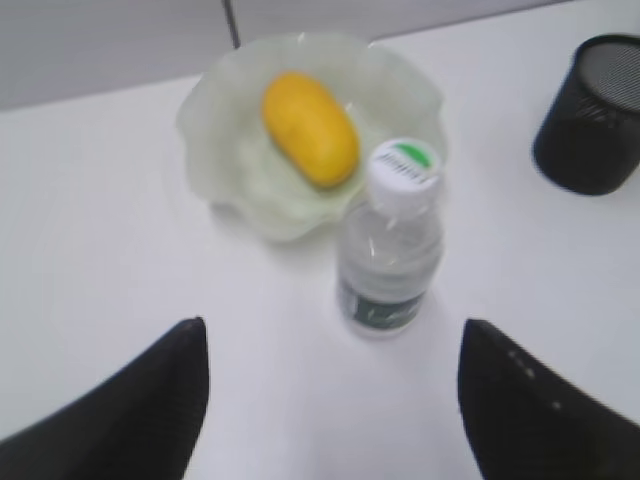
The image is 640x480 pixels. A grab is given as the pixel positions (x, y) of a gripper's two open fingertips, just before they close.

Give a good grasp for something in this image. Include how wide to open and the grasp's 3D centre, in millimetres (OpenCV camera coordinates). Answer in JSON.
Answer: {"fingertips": [[339, 183], [455, 235]], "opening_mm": 61, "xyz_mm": [36, -7, 235]}

